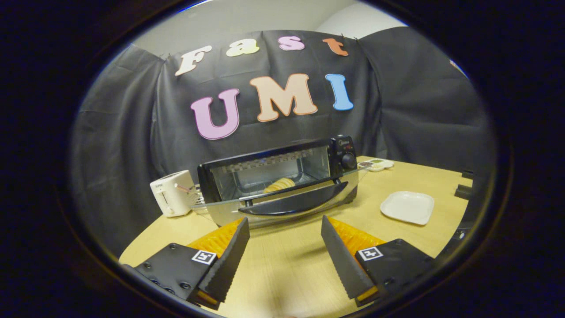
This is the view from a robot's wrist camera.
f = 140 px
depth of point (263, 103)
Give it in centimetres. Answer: Roughly 70.1 cm.
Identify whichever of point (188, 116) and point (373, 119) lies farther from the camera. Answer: Point (373, 119), I'd say.
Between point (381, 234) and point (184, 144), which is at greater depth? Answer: Point (184, 144) is further away.
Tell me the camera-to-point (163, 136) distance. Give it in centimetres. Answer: That's 64.5 cm.
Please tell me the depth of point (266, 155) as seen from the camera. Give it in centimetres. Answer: Around 25.8 cm.
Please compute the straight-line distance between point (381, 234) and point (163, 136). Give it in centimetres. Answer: It comes to 109.9 cm.
